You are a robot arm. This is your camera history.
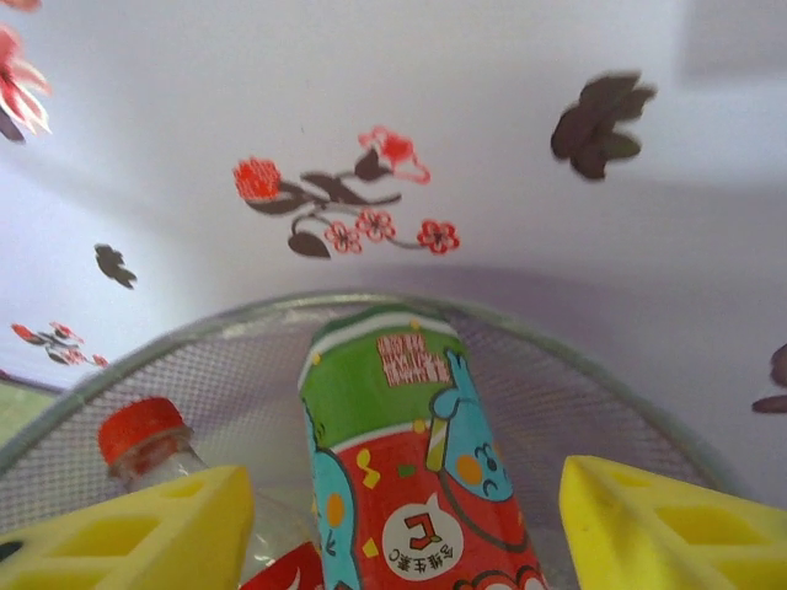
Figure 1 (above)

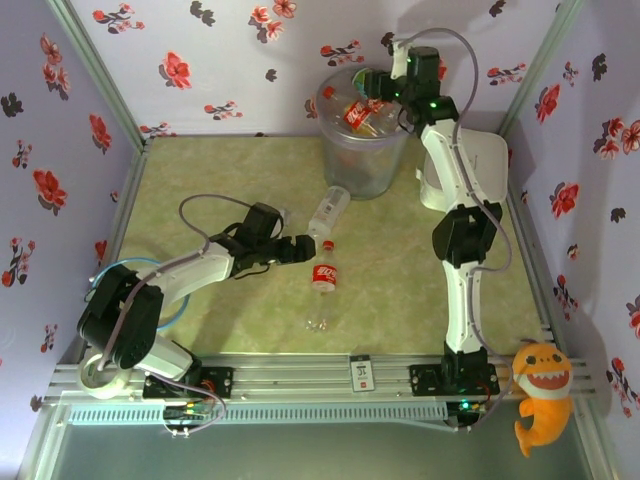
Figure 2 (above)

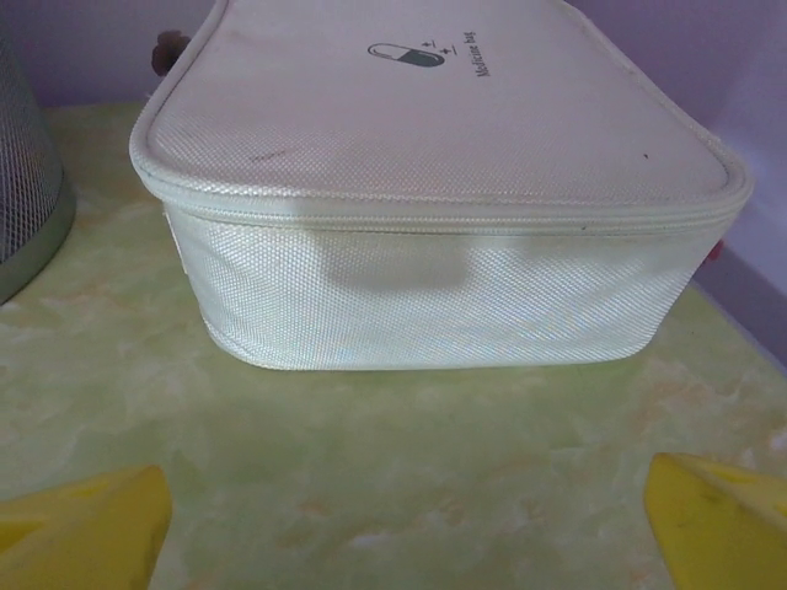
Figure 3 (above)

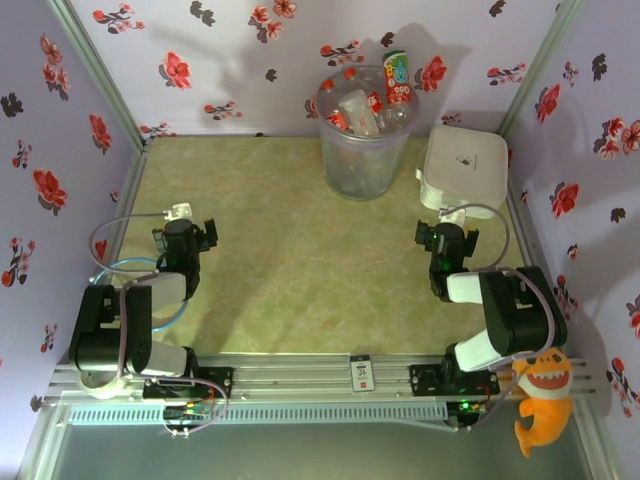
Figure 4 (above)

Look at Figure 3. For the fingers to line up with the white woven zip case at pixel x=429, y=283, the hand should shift ten millimetres to the right.
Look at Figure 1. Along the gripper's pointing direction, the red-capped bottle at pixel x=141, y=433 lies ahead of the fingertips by seventy-two millimetres.
